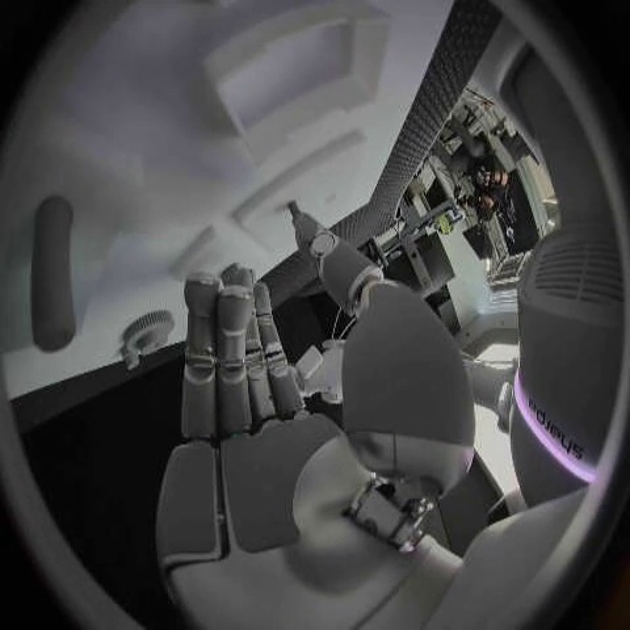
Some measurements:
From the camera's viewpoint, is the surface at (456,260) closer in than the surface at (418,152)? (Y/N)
N

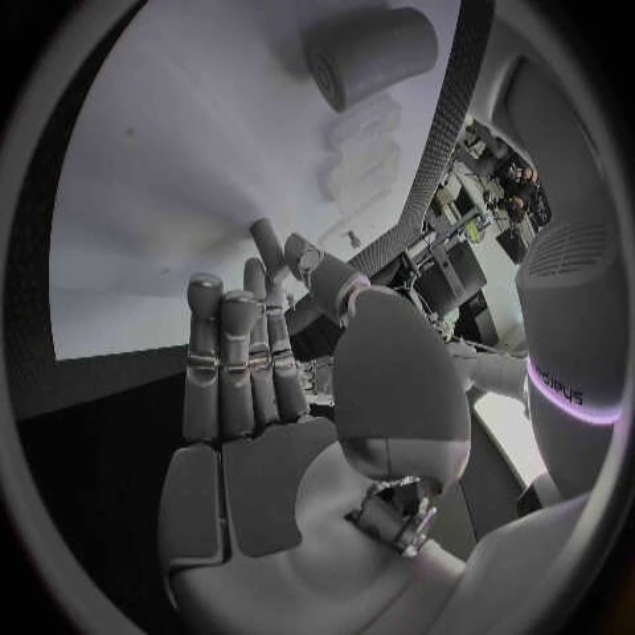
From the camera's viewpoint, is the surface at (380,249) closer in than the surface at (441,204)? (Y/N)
Y

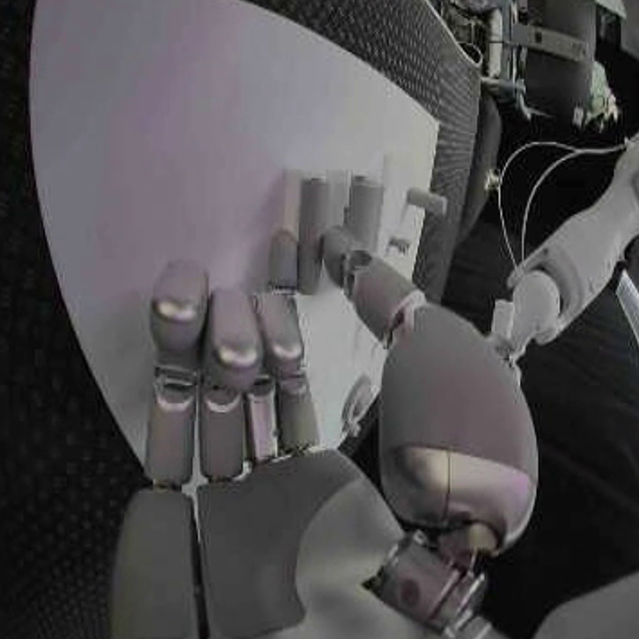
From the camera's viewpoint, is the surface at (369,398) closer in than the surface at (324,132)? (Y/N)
N

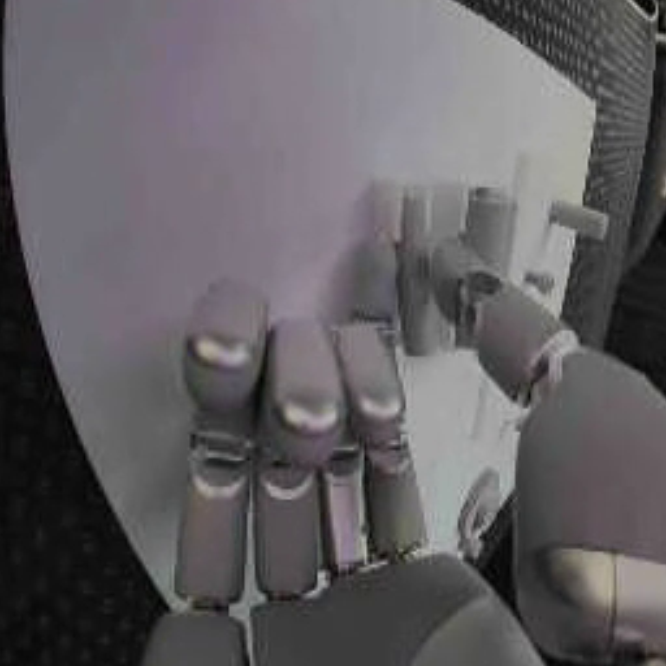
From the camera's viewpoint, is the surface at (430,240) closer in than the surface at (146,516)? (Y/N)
N

